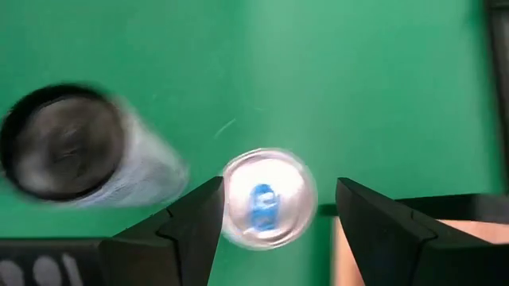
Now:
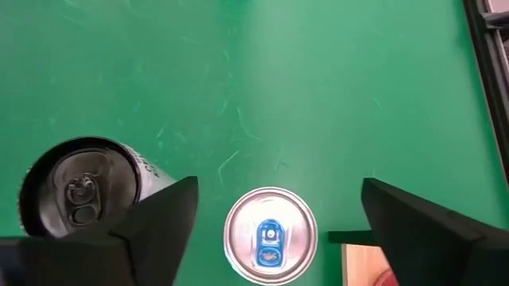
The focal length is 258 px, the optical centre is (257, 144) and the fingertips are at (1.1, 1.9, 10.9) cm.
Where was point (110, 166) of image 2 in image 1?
[94, 118]
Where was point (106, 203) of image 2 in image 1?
[90, 155]
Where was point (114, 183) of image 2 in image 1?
[98, 136]
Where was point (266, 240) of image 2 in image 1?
[259, 203]
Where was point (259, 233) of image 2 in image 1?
[253, 195]
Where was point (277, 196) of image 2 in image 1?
[274, 158]
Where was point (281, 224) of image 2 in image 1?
[276, 188]
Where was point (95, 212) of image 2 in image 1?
[78, 162]
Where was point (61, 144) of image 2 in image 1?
[42, 90]
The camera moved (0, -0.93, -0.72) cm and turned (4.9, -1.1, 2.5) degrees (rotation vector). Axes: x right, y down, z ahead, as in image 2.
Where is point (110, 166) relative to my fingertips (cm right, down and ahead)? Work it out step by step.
Match in image 1: (94, 118)
Lens distortion: small
With the camera's turn undone = (94, 118) rotated by (-4.9, 1.1, -2.5) degrees = (101, 147)
Disparity in y = 147 - 166 = -19 px
Pixels from centre = 147 - 144 = 3 px
Depth = (focal length * move down - pixels from centre * move ahead) / disparity = (258 * (-0.93) - 3 * (-0.72)) / (-19) = (-239.94 - (-2.16)) / (-19) = -237.78 / (-19) = 12.5 cm
Right of the camera = (x - centre x) * depth / focal length = (110 - 257) * 12.5 / 258 = -7.1 cm
Down from the camera = (y - centre y) * depth / focal length = (166 - 144) * 12.5 / 258 = 1.1 cm
Offset = (right, down, depth) - fingertips = (-7.1, 1.1, 12.5) - (1.1, 1.9, 10.9) = (-8.2, -0.8, 1.6) cm
Between the fingers? no
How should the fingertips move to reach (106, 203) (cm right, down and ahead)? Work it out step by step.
Match in image 1: (90, 155)
Lens distortion: small
With the camera's turn undone = (90, 155) rotated by (-4.9, 1.1, -2.5) degrees = (97, 184)
Disparity in y = 184 - 203 = -19 px
Pixels from centre = 184 - 144 = 40 px
Depth = (focal length * move down - pixels from centre * move ahead) / disparity = (258 * (-0.93) - 40 * (-0.72)) / (-19) = (-239.94 - (-28.8)) / (-19) = -211.14 / (-19) = 11.1 cm
Right of the camera = (x - centre x) * depth / focal length = (106 - 257) * 11.1 / 258 = -6.5 cm
Down from the camera = (y - centre y) * depth / focal length = (203 - 144) * 11.1 / 258 = 2.5 cm
Offset = (right, down, depth) - fingertips = (-6.5, 2.5, 11.1) - (1.1, 1.9, 10.9) = (-7.6, 0.6, 0.2) cm
Between the fingers? no
